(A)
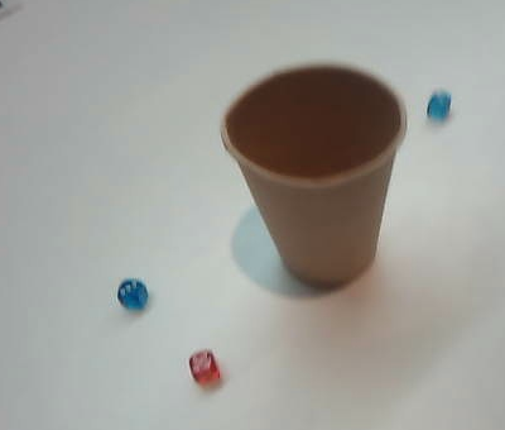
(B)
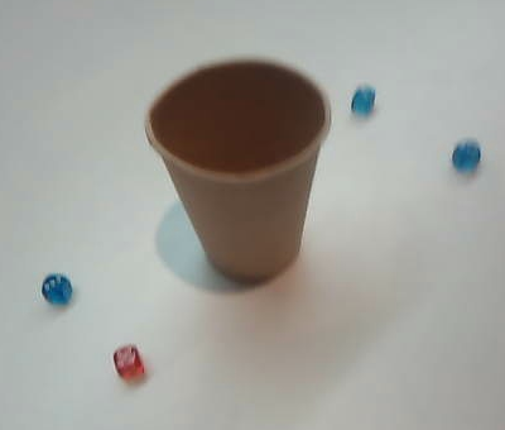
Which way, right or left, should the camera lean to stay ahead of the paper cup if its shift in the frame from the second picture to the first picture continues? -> right
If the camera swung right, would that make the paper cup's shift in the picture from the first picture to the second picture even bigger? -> yes
